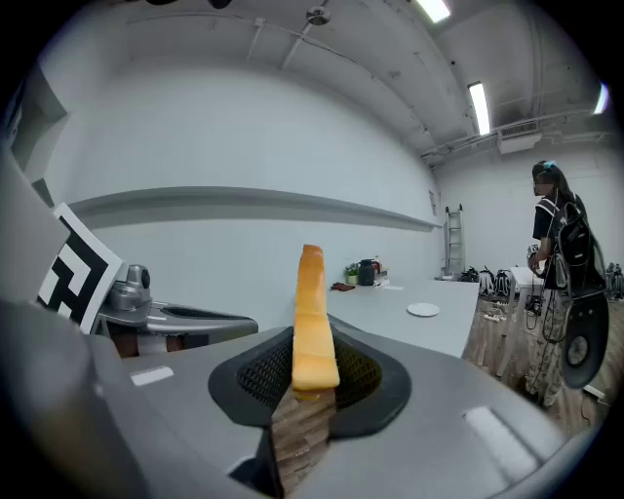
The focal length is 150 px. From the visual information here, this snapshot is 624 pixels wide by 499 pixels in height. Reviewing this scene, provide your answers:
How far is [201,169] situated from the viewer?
0.66 meters

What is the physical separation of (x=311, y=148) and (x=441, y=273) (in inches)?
137.23

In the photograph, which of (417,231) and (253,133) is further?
(417,231)

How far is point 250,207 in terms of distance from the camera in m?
0.92

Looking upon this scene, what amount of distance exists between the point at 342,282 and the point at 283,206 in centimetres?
81.0

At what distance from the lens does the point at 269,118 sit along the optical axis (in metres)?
0.86

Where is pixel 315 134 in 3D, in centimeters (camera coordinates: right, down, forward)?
(2.4, -97.4, 105.2)

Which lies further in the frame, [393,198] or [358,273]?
[393,198]

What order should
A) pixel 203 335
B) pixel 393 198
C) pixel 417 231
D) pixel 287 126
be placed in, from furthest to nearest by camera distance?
pixel 417 231, pixel 393 198, pixel 287 126, pixel 203 335

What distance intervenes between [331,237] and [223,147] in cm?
102.4

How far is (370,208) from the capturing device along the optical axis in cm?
135.7

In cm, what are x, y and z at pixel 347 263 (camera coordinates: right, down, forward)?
(31.7, 11.6, 131.4)

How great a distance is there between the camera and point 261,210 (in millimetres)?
955

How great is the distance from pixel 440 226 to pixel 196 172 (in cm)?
392.5

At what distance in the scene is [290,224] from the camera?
105.7cm

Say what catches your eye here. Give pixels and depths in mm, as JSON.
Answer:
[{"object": "bread", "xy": [312, 321], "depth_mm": 94}]

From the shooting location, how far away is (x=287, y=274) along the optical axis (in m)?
1.03

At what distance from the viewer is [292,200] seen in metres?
1.06
